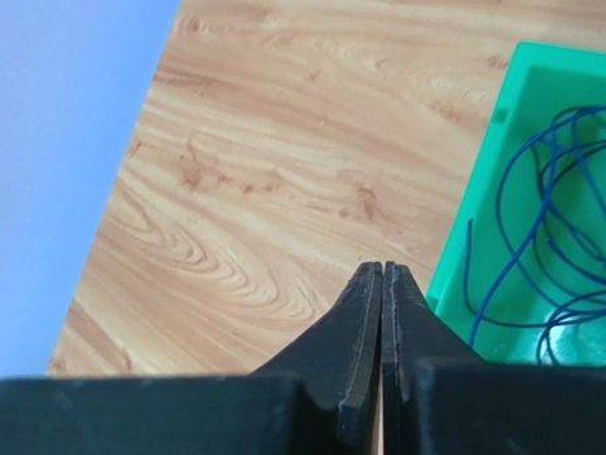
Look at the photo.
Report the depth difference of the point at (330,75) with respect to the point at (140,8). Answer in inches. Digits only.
-6.6
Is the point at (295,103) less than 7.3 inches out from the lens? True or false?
false
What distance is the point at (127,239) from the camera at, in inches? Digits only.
21.1
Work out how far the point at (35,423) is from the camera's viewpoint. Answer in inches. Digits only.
1.4
